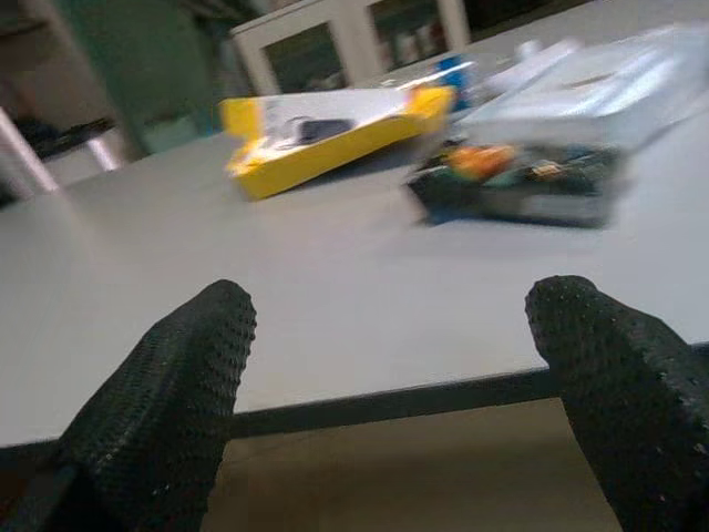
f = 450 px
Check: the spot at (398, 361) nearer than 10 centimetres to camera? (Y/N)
N
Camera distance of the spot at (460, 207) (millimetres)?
247 millimetres
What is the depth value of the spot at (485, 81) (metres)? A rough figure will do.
0.40 metres
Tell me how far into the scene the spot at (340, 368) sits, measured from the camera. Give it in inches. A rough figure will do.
7 inches
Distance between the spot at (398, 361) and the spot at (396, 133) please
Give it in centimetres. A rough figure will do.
22 centimetres
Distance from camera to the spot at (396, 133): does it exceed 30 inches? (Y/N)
N
